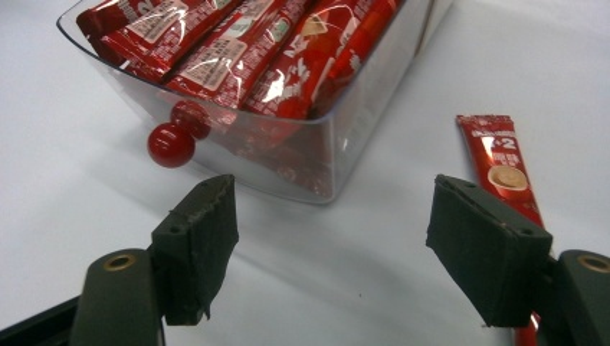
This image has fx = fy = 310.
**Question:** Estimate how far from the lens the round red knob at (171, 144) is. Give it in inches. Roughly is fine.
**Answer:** 5 in.

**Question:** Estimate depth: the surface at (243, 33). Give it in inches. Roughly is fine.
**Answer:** 5 in.

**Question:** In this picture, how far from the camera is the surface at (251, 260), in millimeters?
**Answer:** 126 mm.

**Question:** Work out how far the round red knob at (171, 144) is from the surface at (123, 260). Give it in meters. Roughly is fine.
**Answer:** 0.06 m.

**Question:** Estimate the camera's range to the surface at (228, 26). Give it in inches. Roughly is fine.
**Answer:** 5 in.

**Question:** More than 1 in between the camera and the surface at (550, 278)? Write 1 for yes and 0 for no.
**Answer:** 1

